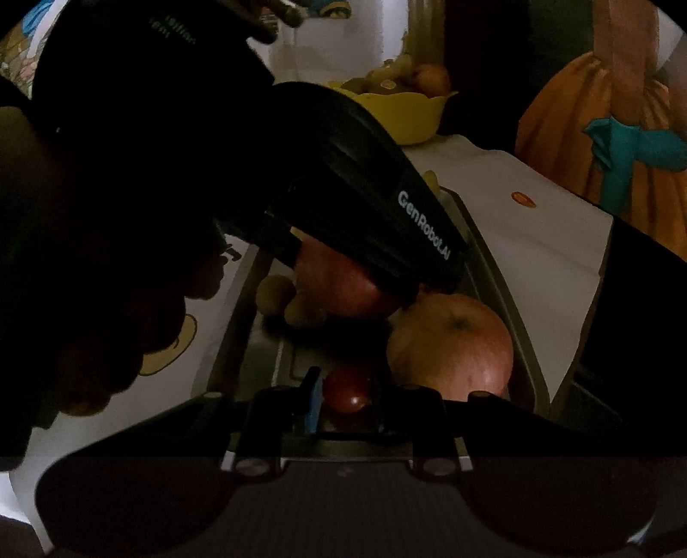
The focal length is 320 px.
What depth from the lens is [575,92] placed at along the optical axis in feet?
1.448

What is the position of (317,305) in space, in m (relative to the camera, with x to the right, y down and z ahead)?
(-0.018, 0.004, 0.194)

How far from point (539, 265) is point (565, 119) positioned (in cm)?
54.7

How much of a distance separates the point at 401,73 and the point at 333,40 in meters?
0.167

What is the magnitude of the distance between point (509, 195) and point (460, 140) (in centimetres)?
22.0

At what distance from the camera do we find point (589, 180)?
535mm

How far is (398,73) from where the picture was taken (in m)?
0.396

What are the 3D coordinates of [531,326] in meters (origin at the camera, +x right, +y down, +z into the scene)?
(0.135, 0.020, 0.204)

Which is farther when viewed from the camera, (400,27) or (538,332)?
(400,27)

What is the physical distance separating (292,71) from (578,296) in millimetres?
514

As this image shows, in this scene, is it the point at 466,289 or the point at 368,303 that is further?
the point at 466,289

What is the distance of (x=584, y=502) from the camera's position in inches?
1.40

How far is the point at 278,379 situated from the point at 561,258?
10.67 inches

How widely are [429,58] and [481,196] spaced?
34.9 centimetres

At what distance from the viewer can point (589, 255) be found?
0.881ft

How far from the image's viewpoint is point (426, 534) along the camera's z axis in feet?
0.125

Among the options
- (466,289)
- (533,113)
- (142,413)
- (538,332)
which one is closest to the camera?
(142,413)

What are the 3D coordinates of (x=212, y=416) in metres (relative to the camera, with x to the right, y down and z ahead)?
(-0.035, 0.030, 0.074)

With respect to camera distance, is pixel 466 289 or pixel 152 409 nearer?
pixel 152 409

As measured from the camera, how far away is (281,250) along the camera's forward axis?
194mm

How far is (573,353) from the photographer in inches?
7.11

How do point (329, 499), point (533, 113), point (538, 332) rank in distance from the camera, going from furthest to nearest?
point (533, 113) → point (538, 332) → point (329, 499)

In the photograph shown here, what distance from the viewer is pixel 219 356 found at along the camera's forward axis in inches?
6.79
